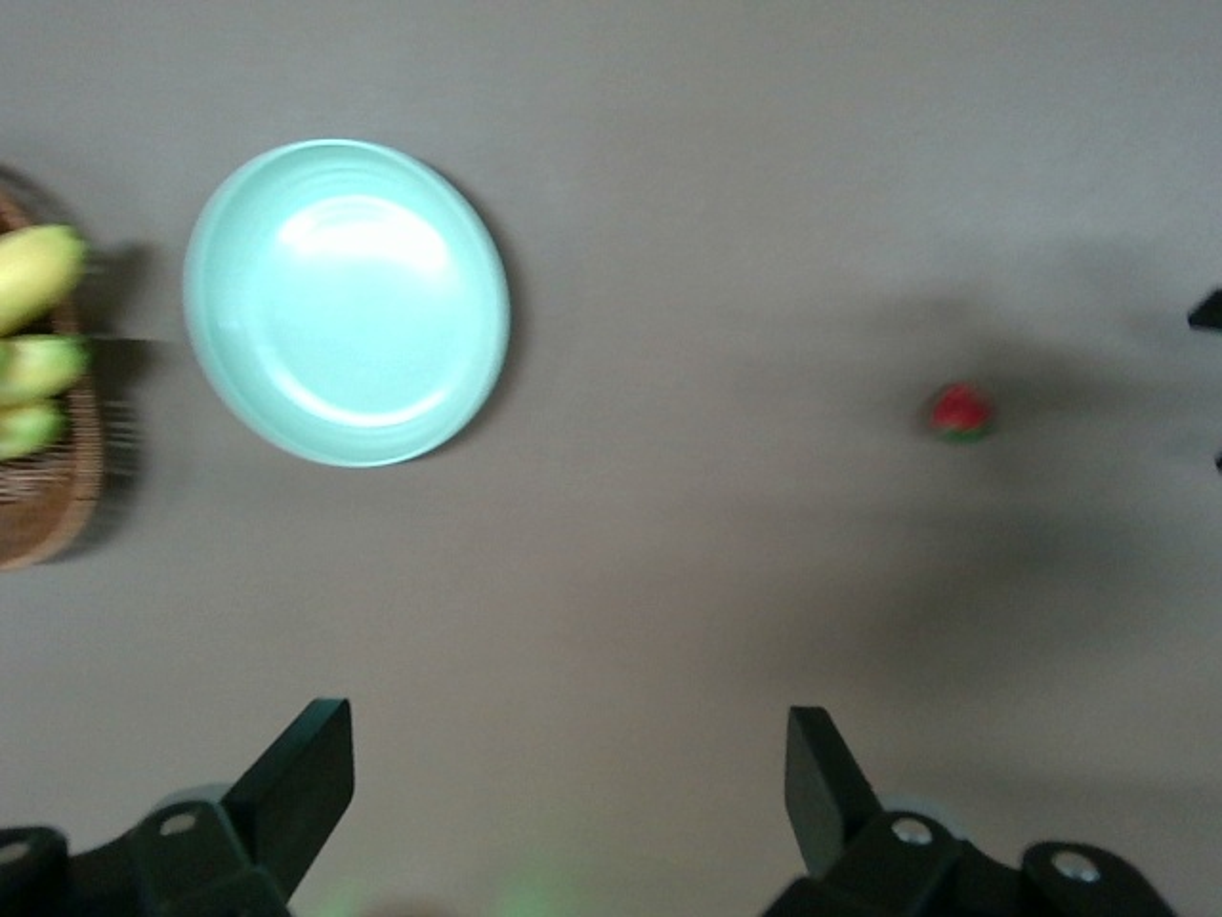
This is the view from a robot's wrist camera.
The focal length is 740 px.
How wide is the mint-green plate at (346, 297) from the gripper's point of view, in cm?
Roughly 20.1 centimeters

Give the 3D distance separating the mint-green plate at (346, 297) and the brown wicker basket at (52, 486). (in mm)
Roughly 258 millimeters

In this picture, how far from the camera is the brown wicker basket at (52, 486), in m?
Roughly 0.514 meters

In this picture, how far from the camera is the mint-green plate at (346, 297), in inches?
Roughly 18.6 inches

